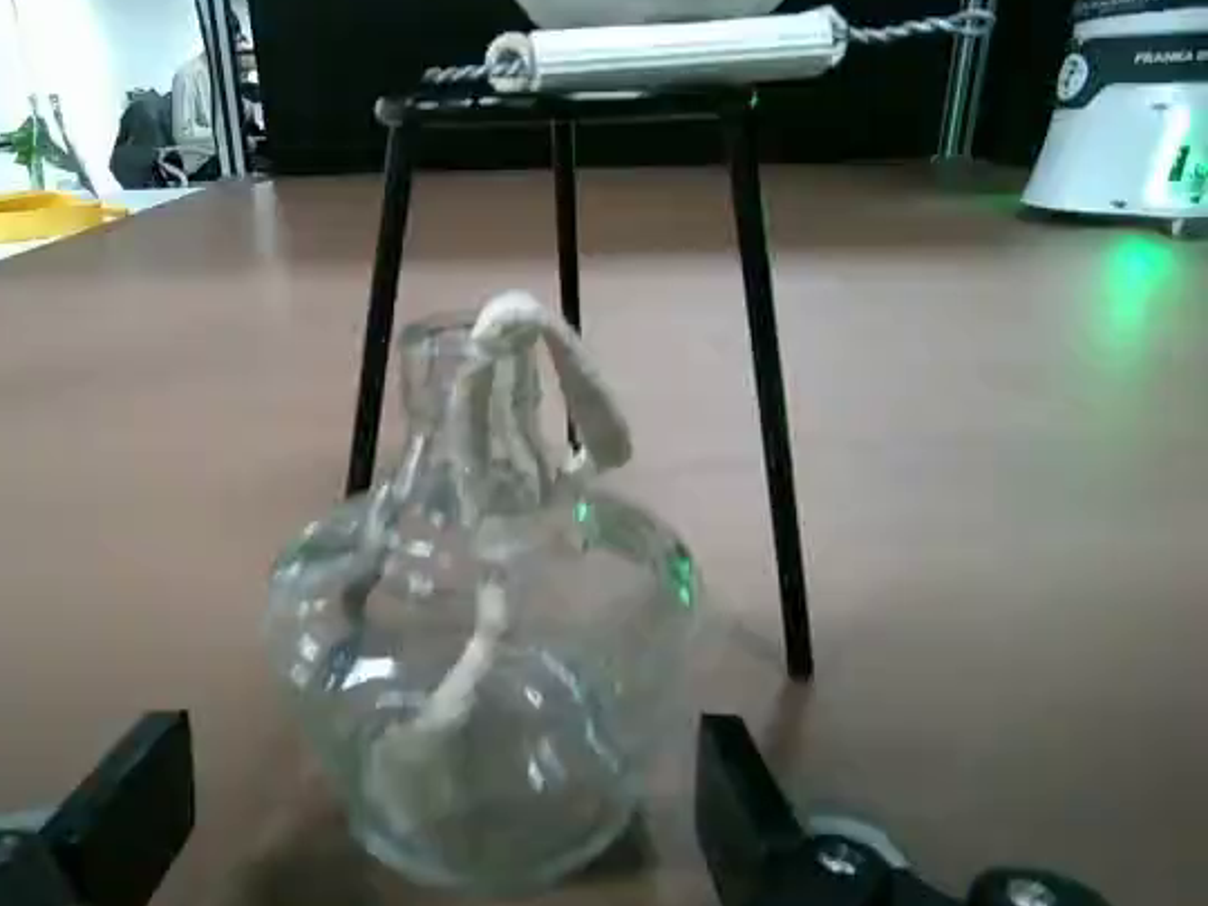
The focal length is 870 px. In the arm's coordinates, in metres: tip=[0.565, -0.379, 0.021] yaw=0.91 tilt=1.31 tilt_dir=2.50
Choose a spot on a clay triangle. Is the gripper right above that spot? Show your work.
Clay triangle: at (658, 54)
Where the gripper would land: (450, 725)
Gap right in the image ≈ 0.043 m
Gap up in the image ≈ 0.045 m
Image right, in the arm's axes = (cos(yaw), sin(yaw)) = (cos(0.91), sin(0.91)) = (0.614, 0.790)
Image up, in the arm's axes = (-sin(yaw), cos(yaw)) = (-0.790, 0.614)
Move = gap right × image right + gap up × image up = 0.043 × (0.614, 0.790) + 0.045 × (-0.790, 0.614) = (-0.009, 0.062) m
Goal = tip + move = (0.565, -0.379) + (-0.009, 0.062) = (0.556, -0.317) m
Distance to move = √((-0.009)² + 0.062²) = 0.063 m
Lined up (within 0.02 m)? 0.063 ≥ 0.02, so no
